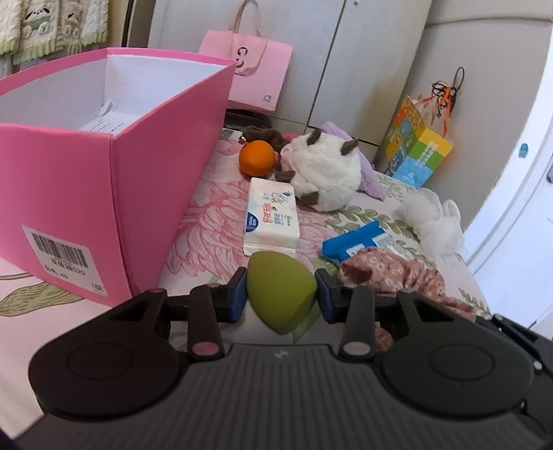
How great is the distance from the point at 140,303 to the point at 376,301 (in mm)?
90

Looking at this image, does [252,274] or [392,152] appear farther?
[392,152]

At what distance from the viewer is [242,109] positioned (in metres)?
0.826

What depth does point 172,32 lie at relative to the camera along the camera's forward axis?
0.736 metres

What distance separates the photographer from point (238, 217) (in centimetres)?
22.6

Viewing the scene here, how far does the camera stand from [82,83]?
231 mm

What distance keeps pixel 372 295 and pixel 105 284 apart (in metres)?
0.125

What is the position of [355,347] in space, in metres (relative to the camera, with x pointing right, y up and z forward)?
(0.021, -0.036, 0.061)

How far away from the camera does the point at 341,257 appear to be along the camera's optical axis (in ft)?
0.631

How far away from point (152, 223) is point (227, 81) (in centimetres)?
20.2

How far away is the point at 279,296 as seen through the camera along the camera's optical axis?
0.441ft

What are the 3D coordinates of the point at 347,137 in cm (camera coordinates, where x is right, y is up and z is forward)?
(7.7, 8.6, 27.6)

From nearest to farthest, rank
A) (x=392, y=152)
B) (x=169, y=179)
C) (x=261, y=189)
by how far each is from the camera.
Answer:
1. (x=169, y=179)
2. (x=261, y=189)
3. (x=392, y=152)

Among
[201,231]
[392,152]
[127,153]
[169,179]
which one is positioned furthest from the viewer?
[392,152]

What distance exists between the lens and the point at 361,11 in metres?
0.713

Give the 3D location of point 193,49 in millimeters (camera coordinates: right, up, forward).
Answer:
(-326, 619, 792)

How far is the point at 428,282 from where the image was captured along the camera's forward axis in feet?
0.476

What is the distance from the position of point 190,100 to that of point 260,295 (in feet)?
0.388

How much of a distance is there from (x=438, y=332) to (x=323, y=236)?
17.5 centimetres

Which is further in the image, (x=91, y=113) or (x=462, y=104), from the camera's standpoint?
(x=462, y=104)

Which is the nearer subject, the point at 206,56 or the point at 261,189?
the point at 261,189

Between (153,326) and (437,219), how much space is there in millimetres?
291

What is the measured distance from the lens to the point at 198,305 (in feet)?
0.275
